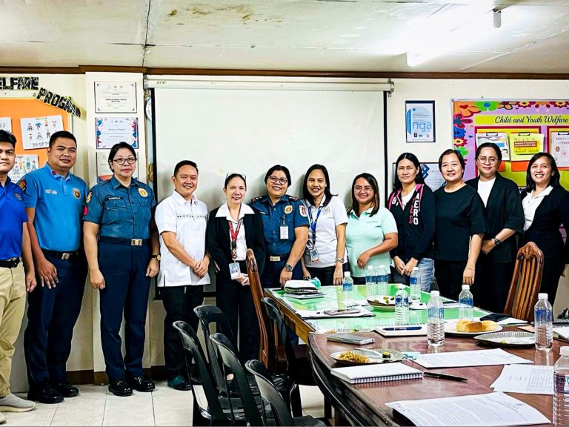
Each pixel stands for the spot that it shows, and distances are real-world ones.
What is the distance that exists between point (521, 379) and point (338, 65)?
153 inches

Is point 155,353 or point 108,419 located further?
point 155,353

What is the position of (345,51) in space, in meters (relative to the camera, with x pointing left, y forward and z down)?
(-0.46, 4.95, -1.23)

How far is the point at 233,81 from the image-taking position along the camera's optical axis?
219 inches

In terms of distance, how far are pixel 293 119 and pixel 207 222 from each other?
120 cm

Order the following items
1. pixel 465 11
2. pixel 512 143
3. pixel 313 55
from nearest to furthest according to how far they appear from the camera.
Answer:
pixel 465 11 < pixel 313 55 < pixel 512 143

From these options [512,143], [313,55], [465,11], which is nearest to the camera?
[465,11]

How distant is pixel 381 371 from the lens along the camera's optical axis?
2087 millimetres

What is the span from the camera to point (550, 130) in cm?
609

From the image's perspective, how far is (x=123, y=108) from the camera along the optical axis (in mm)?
5253

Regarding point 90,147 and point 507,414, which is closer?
point 507,414

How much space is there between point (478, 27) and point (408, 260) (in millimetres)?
1968

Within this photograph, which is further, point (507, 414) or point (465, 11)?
point (465, 11)

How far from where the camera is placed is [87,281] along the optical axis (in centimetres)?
525

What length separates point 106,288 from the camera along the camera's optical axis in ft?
16.1

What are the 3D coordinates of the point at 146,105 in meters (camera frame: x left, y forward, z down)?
(1.15, 5.38, -0.90)

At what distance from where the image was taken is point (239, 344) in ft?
17.6

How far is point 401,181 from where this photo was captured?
5.67 metres

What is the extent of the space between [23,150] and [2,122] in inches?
10.8

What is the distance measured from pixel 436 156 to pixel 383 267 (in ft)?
4.38

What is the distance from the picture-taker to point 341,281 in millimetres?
5180

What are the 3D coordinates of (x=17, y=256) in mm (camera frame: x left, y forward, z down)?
(1804, 4318, 288)

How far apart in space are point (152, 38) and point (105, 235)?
4.98 feet
